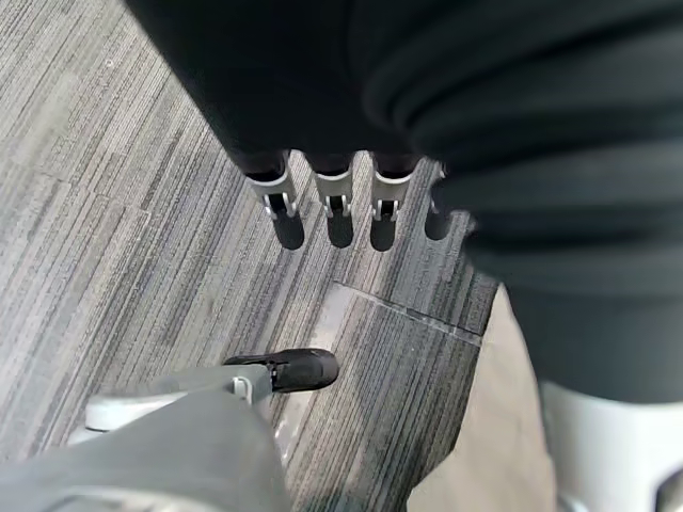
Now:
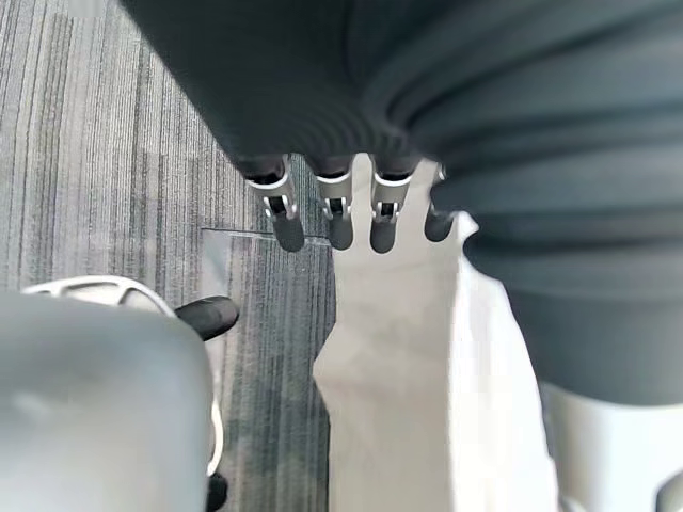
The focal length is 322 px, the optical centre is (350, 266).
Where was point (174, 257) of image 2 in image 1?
[301, 301]
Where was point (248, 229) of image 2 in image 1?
[373, 293]
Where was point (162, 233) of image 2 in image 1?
[299, 274]
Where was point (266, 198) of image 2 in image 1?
on the gripper
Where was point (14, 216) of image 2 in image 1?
[191, 225]
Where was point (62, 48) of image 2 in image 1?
hidden
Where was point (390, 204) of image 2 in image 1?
on the gripper
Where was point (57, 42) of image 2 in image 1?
hidden
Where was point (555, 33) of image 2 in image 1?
on the gripper
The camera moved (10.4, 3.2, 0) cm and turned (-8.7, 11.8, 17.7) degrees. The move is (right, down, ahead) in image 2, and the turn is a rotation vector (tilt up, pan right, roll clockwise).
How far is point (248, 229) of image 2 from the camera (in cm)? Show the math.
Same point in image 1: (373, 293)
Lens distortion: small
Corrected for the turn = (373, 293) rotated by (8.7, -11.8, -17.7) degrees = (307, 247)
Parallax in x = 307 − 248 = 59 px
Pixels from centre = 307 − 350 = -43 px
Depth = (focal length × move right − pixels from centre × move ahead) / parallax = (322 × 10.4 − (-43) × 0) / 59 = (3348.8 − 0) / 59 = 3348.8 / 59 = 56.8 cm
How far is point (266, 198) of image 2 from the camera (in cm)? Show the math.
Same point in image 1: it moves with the camera, so can't triangulate
Estimated depth ≈ 13.5 cm
